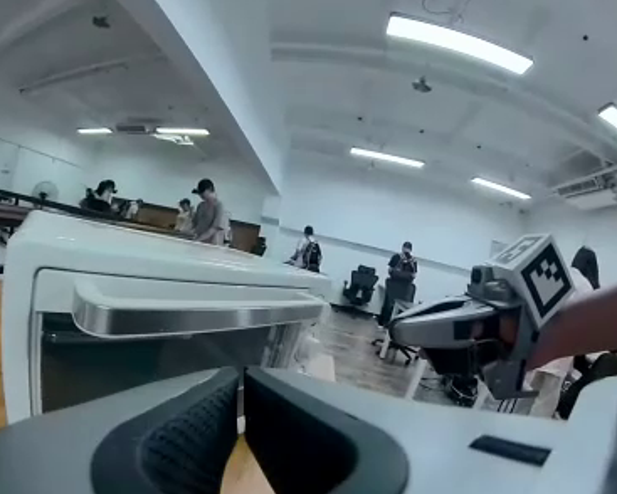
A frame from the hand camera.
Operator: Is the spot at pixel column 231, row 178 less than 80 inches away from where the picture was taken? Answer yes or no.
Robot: no
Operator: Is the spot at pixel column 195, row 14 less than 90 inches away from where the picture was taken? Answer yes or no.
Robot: yes
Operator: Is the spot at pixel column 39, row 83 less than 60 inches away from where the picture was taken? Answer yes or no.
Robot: no
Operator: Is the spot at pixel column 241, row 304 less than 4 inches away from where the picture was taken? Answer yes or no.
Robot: no
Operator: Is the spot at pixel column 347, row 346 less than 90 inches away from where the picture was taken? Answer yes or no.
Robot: no
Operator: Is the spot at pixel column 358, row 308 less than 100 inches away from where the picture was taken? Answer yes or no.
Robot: no
